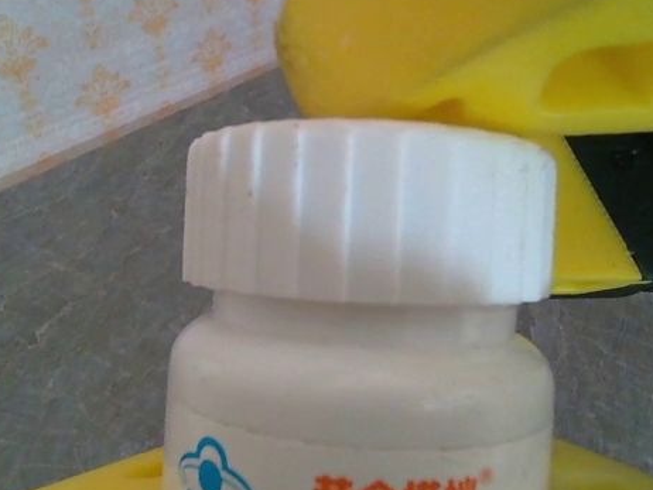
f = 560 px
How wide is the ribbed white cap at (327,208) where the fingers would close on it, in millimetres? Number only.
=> 17
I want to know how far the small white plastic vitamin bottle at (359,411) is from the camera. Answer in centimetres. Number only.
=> 5.0
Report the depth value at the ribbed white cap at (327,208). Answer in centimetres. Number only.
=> 5.2
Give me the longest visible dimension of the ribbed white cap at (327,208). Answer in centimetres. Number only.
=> 4.2
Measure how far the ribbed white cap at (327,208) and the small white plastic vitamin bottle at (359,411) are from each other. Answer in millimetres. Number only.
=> 19
